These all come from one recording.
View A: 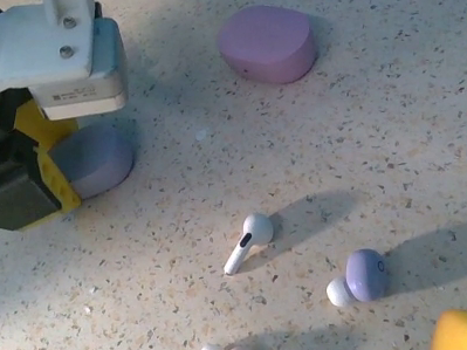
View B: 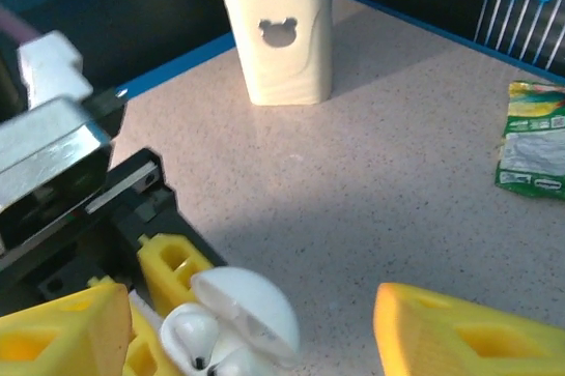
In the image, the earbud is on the left.
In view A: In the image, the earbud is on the right.
